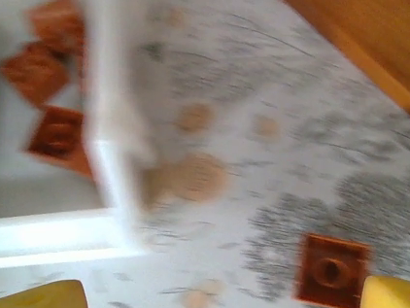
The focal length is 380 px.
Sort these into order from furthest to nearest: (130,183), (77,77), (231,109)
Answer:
1. (77,77)
2. (231,109)
3. (130,183)

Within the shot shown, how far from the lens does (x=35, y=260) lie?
0.19 meters

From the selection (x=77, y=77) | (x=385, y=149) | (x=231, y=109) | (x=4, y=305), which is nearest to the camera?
(x=4, y=305)

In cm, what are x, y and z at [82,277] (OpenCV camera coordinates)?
(-6.9, 7.0, 21.6)

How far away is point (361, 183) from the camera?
8.21 inches

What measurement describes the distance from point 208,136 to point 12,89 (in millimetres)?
143

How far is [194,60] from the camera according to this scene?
25.4cm

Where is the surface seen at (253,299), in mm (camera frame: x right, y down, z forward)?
(26, 76, 197)

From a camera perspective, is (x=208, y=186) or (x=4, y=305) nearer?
(x=4, y=305)

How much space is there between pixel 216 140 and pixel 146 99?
2.17 inches

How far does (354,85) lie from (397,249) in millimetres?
99

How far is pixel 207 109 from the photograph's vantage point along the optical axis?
0.24 meters

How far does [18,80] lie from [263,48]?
6.30 inches

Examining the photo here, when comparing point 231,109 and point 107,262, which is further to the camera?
point 231,109

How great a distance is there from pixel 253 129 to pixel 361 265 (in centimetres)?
9.8

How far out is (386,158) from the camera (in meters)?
0.21

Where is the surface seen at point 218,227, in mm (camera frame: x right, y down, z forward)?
(8, 41, 213)

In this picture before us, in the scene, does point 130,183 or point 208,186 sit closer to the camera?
point 130,183

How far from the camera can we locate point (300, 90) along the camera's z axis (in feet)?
0.77

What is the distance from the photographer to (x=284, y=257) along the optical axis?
0.20m

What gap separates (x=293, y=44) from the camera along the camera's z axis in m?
0.25

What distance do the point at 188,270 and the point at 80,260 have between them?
0.209ft

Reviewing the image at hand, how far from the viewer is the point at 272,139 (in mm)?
226
